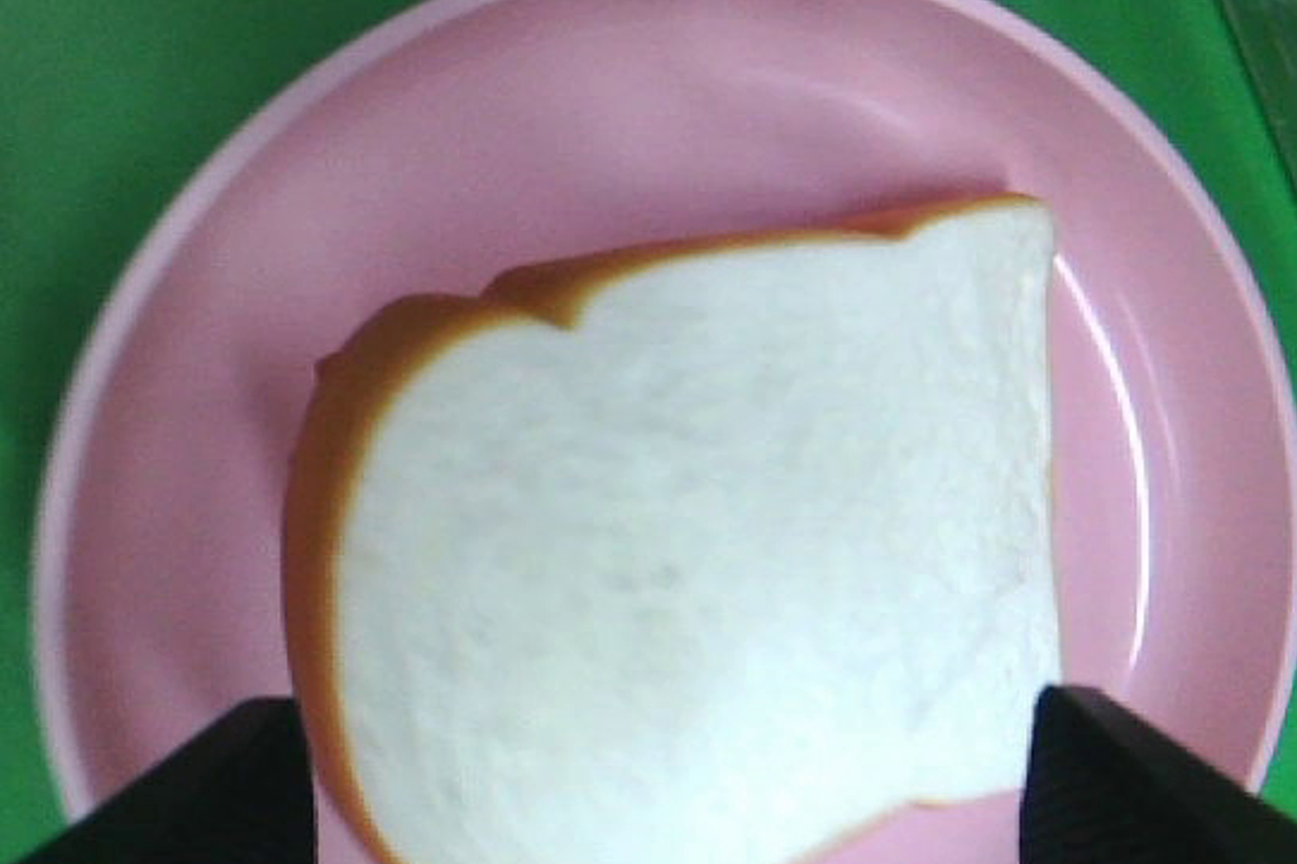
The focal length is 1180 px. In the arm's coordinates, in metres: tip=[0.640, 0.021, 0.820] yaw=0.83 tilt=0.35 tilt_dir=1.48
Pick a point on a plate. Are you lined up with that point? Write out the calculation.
Plate: at (604, 96)
Spot straight below the gripper: (543, 610)
Offset right in the picture ≈ 0.012 m
Offset up in the picture ≈ 0.079 m
Picture right, in the arm's axes = (cos(yaw), sin(yaw)) = (cos(0.83), sin(0.83)) = (0.675, 0.738)
Picture up, in the arm's axes = (-sin(yaw), cos(yaw)) = (-0.738, 0.675)
Move = offset right × picture right + offset up × picture up = 0.012 × (0.675, 0.738) + 0.079 × (-0.738, 0.675) = (-0.050, 0.062) m
Goal = tip + move = (0.640, 0.021) + (-0.050, 0.062) = (0.590, 0.083) m
Distance to move = √((-0.050)² + 0.062²) = 0.080 m
Lined up (within 0.02 m)? 0.080 ≥ 0.02, so no
